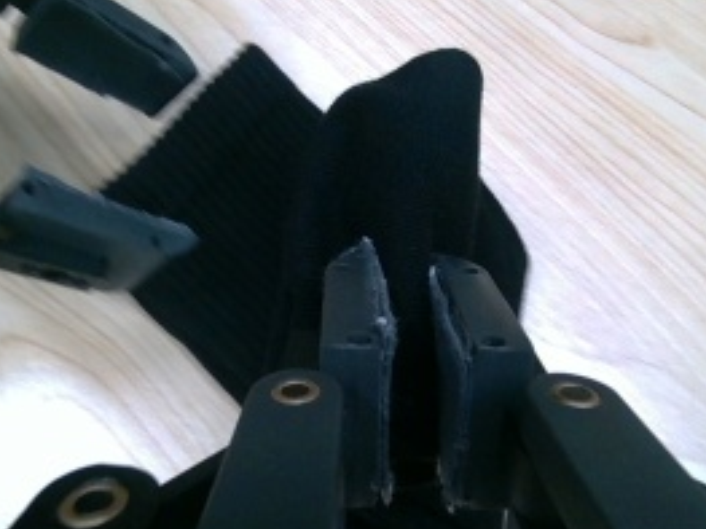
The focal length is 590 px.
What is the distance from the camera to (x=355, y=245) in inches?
4.10

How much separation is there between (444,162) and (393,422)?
4.7 cm

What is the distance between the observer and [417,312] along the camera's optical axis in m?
0.095

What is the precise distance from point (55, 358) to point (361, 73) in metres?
0.128

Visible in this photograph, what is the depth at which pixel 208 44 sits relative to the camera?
0.195 metres

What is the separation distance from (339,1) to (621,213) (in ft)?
0.391

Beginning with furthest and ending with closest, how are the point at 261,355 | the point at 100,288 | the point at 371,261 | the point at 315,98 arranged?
the point at 315,98 → the point at 261,355 → the point at 100,288 → the point at 371,261

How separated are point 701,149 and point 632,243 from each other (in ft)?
0.153

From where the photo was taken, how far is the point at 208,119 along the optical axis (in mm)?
175

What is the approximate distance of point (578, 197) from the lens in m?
0.187

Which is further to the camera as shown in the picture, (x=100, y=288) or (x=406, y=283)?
(x=100, y=288)

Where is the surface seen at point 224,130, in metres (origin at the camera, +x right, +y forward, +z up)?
(-0.038, 0.175, 0.040)

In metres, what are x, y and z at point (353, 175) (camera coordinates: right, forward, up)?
(0.000, 0.108, 0.016)

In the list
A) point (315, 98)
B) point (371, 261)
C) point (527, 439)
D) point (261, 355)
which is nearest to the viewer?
point (527, 439)

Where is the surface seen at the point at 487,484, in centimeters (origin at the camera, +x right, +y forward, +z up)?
(1.8, 7.8, -3.0)

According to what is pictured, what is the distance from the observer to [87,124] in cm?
18.1

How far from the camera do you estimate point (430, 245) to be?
101mm

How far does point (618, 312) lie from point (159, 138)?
0.146 metres

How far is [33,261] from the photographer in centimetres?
11.3

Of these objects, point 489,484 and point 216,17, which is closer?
point 489,484

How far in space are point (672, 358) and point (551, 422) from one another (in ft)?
0.419

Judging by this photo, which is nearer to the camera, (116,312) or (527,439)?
(527,439)

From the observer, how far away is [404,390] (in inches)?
3.64
